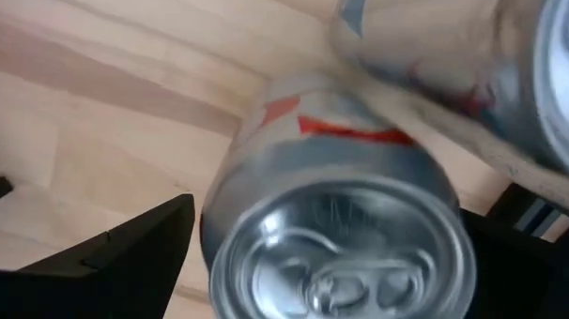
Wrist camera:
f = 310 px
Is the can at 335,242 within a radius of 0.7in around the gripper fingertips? Nope.
